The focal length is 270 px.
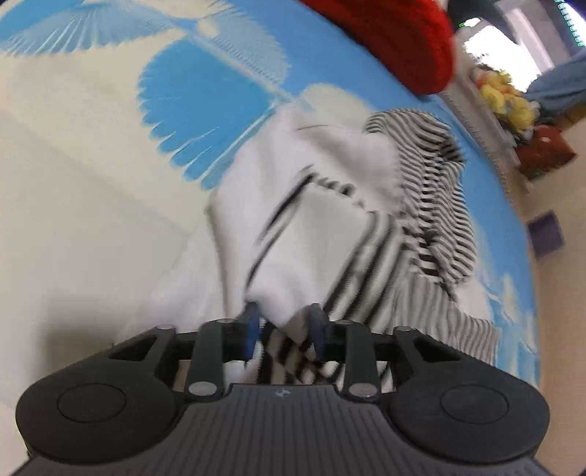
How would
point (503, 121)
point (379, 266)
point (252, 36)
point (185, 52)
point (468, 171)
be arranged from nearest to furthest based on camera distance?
point (379, 266) < point (185, 52) < point (252, 36) < point (468, 171) < point (503, 121)

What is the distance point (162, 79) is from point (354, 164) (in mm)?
201

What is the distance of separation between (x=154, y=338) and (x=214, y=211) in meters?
0.101

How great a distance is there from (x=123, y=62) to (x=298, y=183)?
20.1cm

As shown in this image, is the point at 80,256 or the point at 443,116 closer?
the point at 80,256

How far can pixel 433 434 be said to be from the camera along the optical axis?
0.040 metres

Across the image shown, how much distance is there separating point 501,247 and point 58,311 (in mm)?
852

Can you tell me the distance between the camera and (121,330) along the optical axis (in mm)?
123

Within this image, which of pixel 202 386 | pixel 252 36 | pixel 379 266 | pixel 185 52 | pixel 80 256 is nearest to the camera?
pixel 202 386

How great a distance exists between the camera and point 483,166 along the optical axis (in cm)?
78.3

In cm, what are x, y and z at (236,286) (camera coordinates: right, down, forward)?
(-2.8, 2.4, 15.6)

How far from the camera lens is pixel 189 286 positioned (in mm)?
146

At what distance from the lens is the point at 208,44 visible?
0.776ft

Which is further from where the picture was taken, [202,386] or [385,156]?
[385,156]

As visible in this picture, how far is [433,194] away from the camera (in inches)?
13.69

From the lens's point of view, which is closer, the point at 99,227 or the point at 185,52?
the point at 99,227

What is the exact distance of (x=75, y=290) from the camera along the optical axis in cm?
11.5

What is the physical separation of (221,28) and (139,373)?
0.374 metres

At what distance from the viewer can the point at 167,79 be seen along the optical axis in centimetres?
19.4

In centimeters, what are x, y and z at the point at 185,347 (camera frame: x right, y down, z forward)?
(-3.6, 3.7, 9.0)

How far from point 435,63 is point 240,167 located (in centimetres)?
61.4

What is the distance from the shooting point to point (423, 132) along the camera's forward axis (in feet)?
1.206

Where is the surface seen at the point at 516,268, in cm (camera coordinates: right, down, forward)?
(75.2, 7.5, 64.2)
